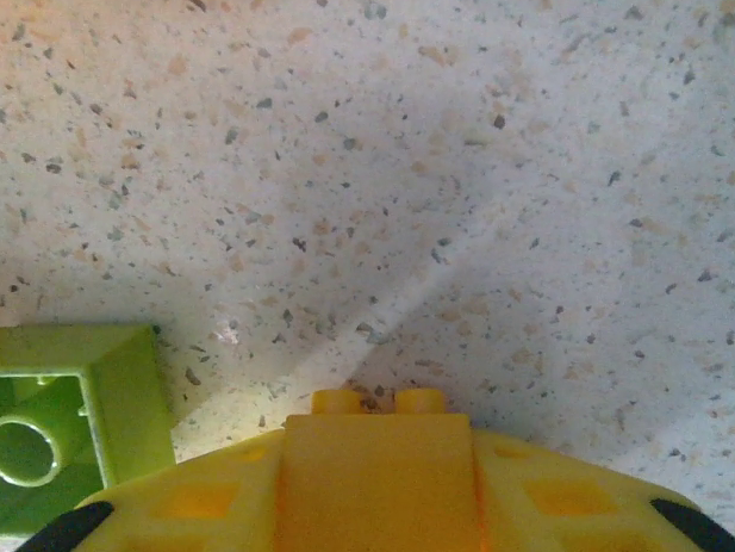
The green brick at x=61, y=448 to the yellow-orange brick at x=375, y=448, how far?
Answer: 52 mm.
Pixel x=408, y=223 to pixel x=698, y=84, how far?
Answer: 52 mm.
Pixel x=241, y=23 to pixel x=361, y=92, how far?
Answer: 23 mm.
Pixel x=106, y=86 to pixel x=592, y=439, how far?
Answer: 112 mm.
